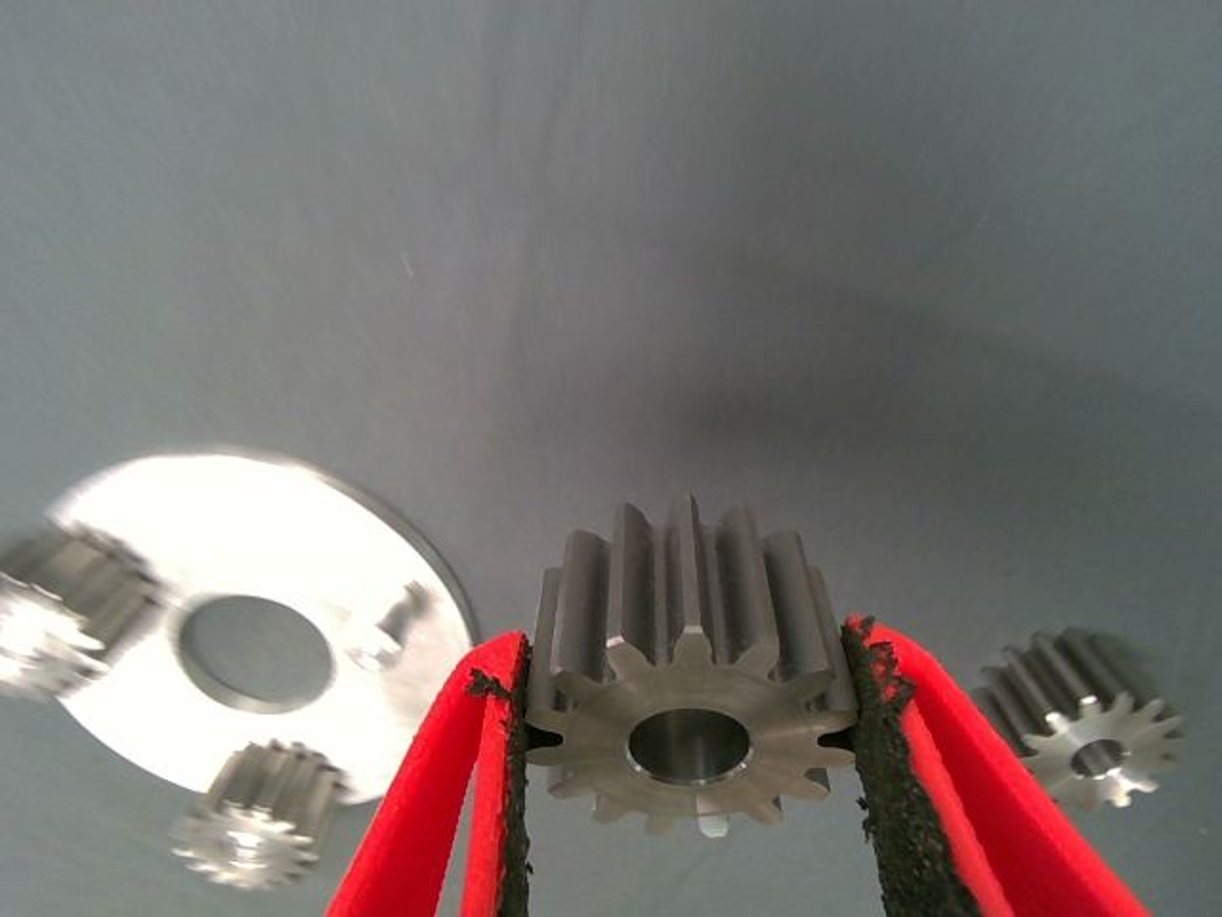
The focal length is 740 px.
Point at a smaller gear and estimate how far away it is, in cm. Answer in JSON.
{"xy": [1079, 715], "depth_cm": 23.5}
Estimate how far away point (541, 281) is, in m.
0.185
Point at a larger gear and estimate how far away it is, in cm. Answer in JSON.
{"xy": [690, 673], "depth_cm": 8.2}
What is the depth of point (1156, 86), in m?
0.180
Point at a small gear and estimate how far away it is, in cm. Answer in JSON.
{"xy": [79, 591], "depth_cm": 19.4}
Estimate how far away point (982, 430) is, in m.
0.211
